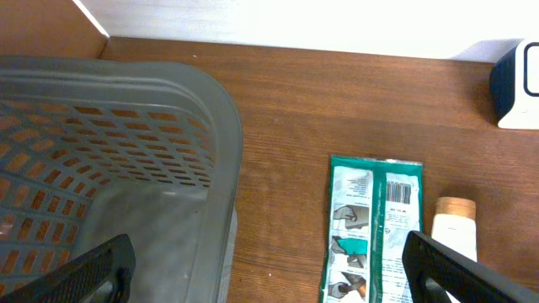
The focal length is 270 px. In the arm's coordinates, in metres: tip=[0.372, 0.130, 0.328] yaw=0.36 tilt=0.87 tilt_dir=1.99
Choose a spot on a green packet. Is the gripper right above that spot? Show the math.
Green packet: at (375, 185)
Spot straight below the gripper: (284, 265)
Offset right in the image ≈ 0.143 m
Offset up in the image ≈ 0.115 m
Image right, in the arm's axes = (cos(yaw), sin(yaw)) = (cos(0.36), sin(0.36)) = (0.936, 0.352)
Image up, in the arm's axes = (-sin(yaw), cos(yaw)) = (-0.352, 0.936)
Move = offset right × image right + offset up × image up = 0.143 × (0.936, 0.352) + 0.115 × (-0.352, 0.936) = (0.093, 0.158) m
Target = tip + move = (0.372, 0.130) + (0.093, 0.158) = (0.465, 0.288) m
Length of the move = √(0.093² + 0.158²) = 0.183 m
Lined up (within 0.02 m)? 0.183 ≥ 0.02, so no
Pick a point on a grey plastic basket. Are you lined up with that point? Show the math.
Grey plastic basket: at (120, 141)
Spot straight below the gripper: (284, 265)
Offset right in the image ≈ -0.178 m
Offset up in the image ≈ 0.124 m
Image right, in the arm's axes = (cos(yaw), sin(yaw)) = (cos(0.36), sin(0.36)) = (0.936, 0.352)
Image up, in the arm's axes = (-sin(yaw), cos(yaw)) = (-0.352, 0.936)
Move = offset right × image right + offset up × image up = -0.178 × (0.936, 0.352) + 0.124 × (-0.352, 0.936) = (-0.210, 0.053) m
Target = tip + move = (0.372, 0.130) + (-0.210, 0.053) = (0.162, 0.183) m
Length of the move = √((-0.210)² + 0.053²) = 0.217 m
Lined up (within 0.02 m)? 0.217 ≥ 0.02, so no
